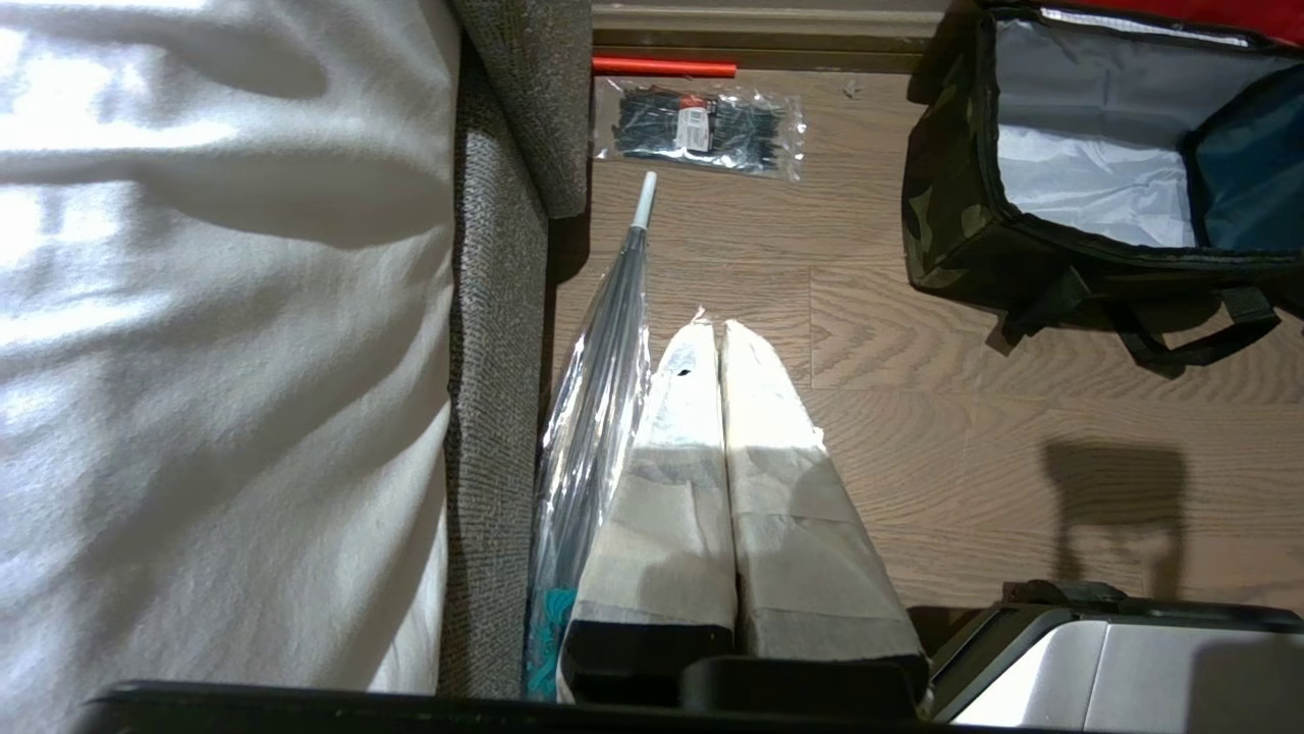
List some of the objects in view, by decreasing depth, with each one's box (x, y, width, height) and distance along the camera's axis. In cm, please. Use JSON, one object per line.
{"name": "red stick", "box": [593, 56, 144, 21], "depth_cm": 74.4}
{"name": "pack of black zip ties", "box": [594, 77, 212, 104], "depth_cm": 73.1}
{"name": "camouflage cooler bag", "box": [903, 3, 401, 364], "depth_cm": 71.1}
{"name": "clear plastic umbrella", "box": [523, 172, 133, 528], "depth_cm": 64.2}
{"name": "gray fabric sofa", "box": [438, 0, 153, 697], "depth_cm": 45.7}
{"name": "white blanket", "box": [0, 0, 459, 732], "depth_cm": 17.4}

